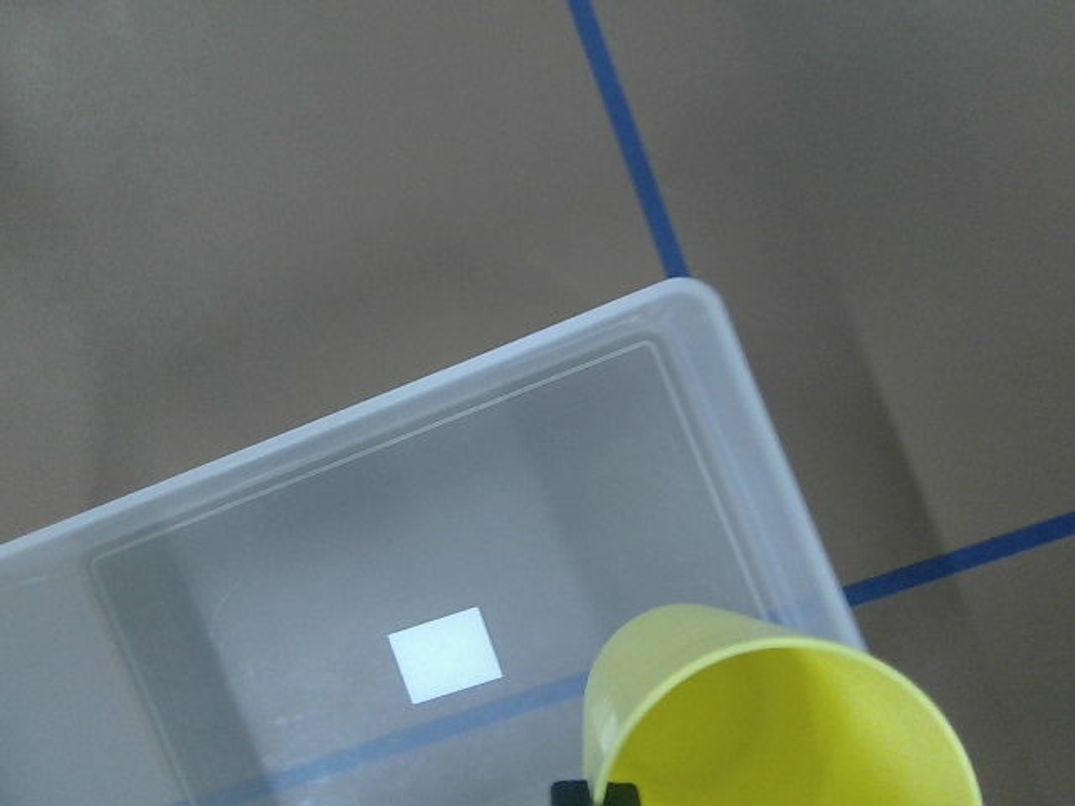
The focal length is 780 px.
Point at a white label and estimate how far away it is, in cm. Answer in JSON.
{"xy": [447, 654], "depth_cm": 36.7}
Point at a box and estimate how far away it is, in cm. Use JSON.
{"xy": [335, 573], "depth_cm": 36.9}
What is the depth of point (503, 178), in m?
0.357
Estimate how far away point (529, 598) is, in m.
0.365
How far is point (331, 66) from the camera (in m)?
0.359
